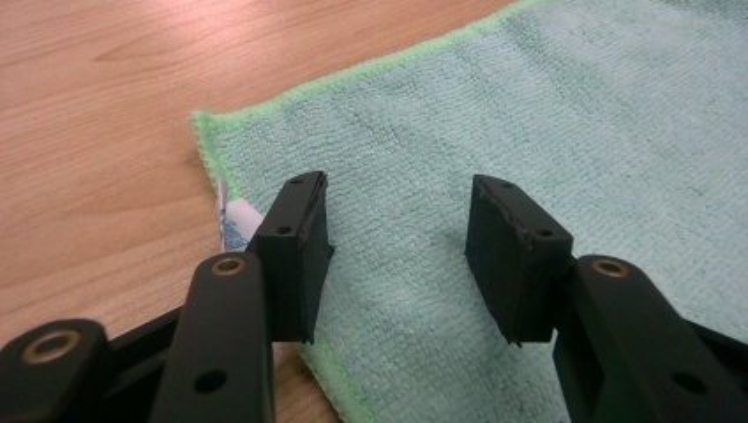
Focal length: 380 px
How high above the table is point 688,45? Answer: 0.0 centimeters.
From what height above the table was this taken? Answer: 10.4 centimeters.
